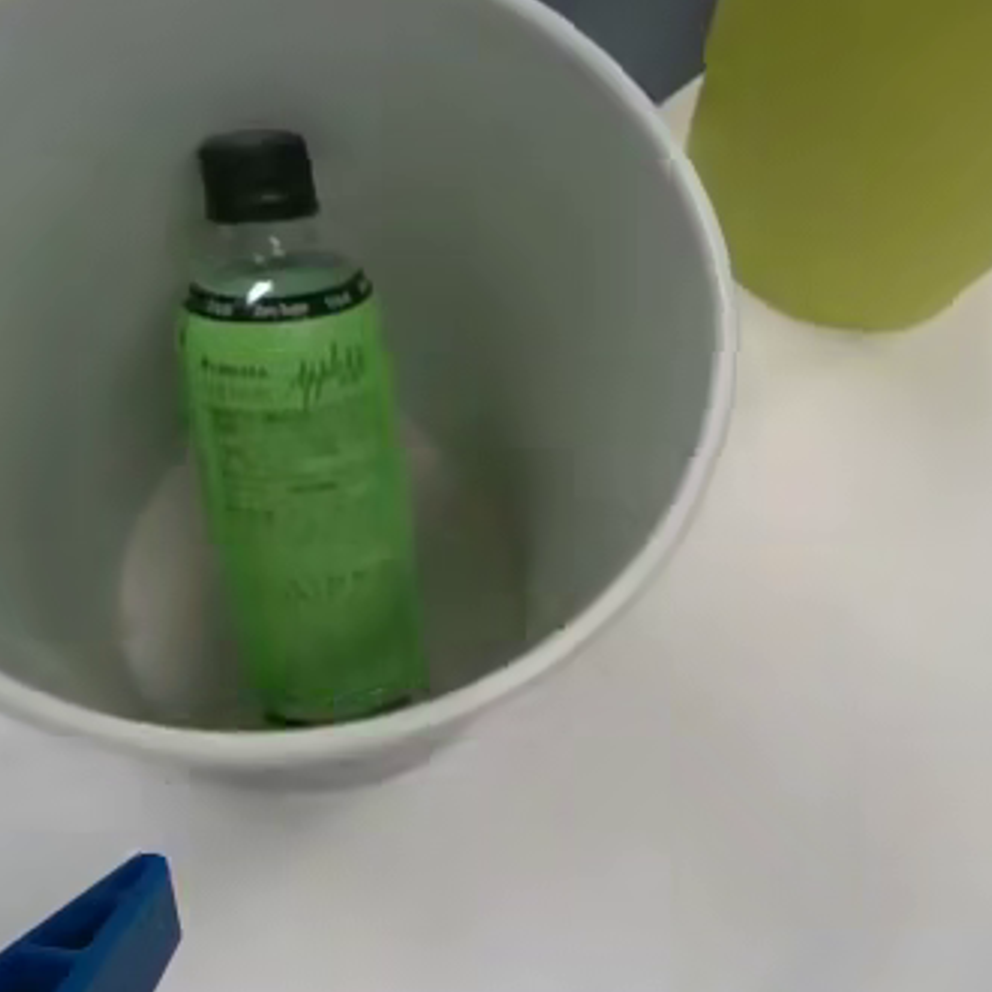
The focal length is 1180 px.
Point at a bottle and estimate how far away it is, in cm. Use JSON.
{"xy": [284, 368], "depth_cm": 32.1}
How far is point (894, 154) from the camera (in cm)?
43.1
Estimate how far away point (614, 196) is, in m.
0.31
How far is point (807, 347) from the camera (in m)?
0.56
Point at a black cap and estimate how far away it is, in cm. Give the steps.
Pixel: (238, 172)
Edge pixels: (206, 183), (310, 168)
Size in the image = √((310 − 206)² + (183 − 168)²) = 105 px
Real size ≈ 2.9 cm
Depth = focal length × real size / size in the image = 1180 × 2.9 / 105 = 32.6 cm
